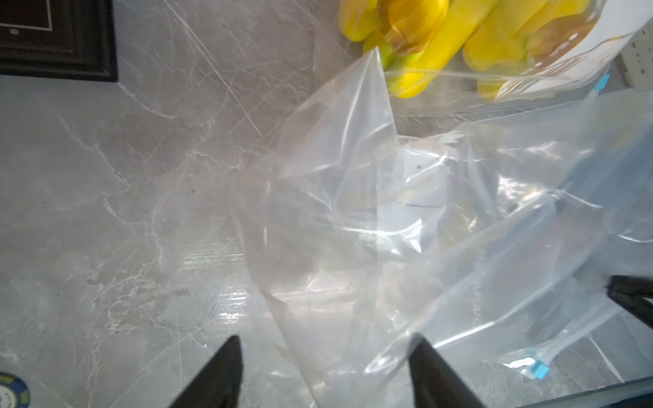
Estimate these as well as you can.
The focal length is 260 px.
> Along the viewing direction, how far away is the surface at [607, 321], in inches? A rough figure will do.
About 13 in
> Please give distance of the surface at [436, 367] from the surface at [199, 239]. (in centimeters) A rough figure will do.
About 20 cm
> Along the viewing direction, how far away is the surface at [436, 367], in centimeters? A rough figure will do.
About 8 cm
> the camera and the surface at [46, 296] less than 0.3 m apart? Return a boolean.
True
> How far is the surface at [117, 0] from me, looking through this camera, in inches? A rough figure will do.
About 7 in
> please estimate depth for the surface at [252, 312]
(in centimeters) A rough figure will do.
About 23 cm
